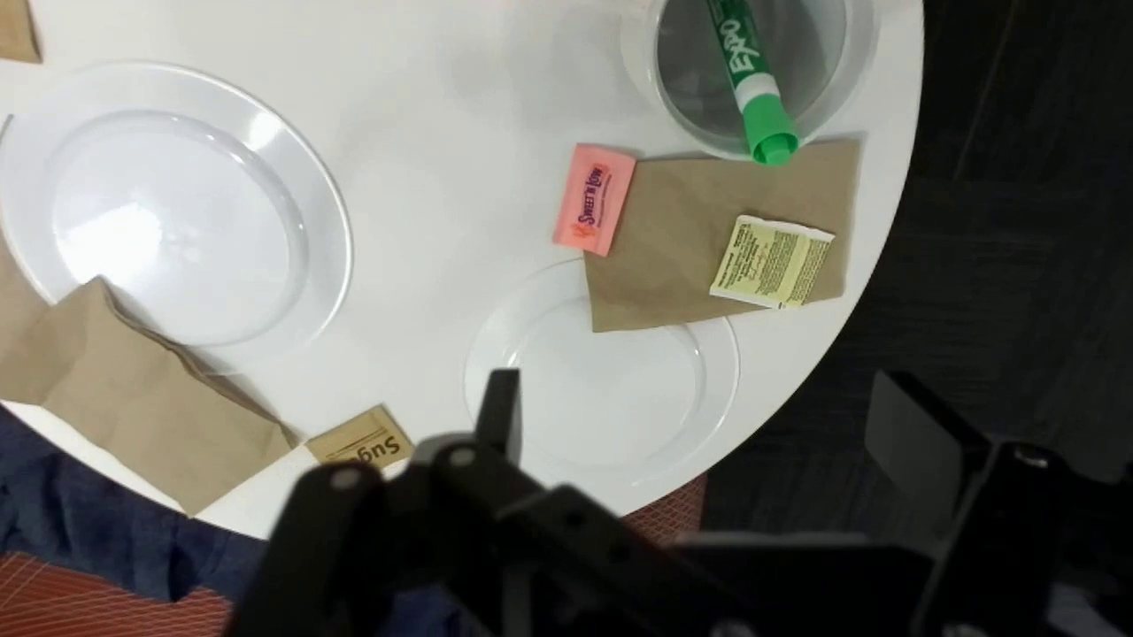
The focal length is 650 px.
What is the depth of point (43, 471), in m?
0.703
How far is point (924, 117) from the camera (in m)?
1.128
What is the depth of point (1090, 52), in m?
1.090
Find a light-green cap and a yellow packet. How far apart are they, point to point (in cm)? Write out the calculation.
Light-green cap: at (768, 126), depth ≈ 24.7 cm
Yellow packet: at (776, 249), depth ≈ 40.3 cm
Offset in the image plane ≈ 6.0 cm
Depth offset = 40.3 - 24.7 = 15.6 cm
Distance = sqrt(offset in the image plane^2 + depth offset^2) = sqrt(6.0^2 + 15.6^2) = 16.7 cm
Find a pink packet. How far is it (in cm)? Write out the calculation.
Pixel: (599, 175)
Opposite edges: (580, 248), (607, 150)
Apparent span = sqrt((607 - 580)^2 + (248 - 150)^2) = 102 px
Physical span ≈ 6.0 cm
Distance from the camera = focal length * physical span / apparent span = 650 * 6.0 / 102 = 38.2 cm
